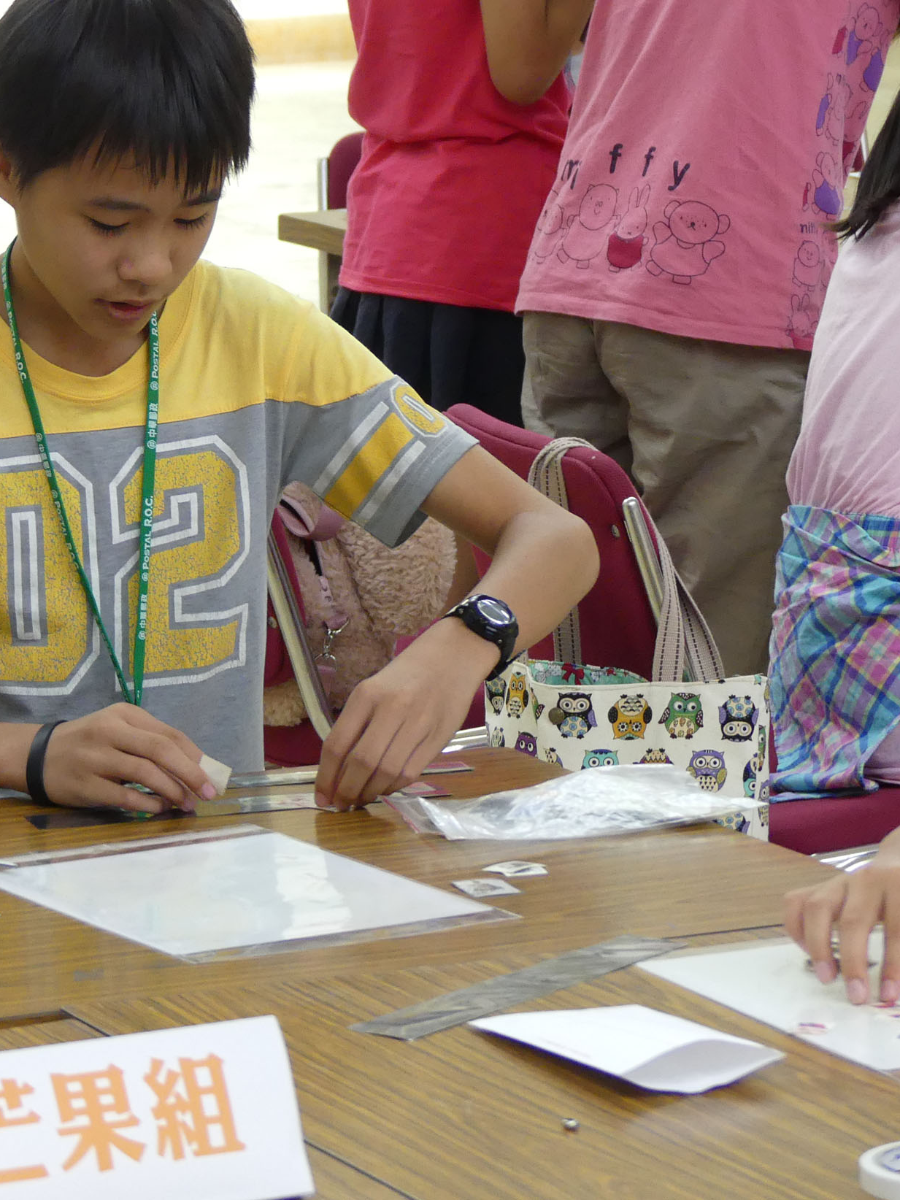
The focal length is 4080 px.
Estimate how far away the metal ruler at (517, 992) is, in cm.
232.3
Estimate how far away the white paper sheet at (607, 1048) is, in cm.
220.2
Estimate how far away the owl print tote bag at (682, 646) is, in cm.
293.5
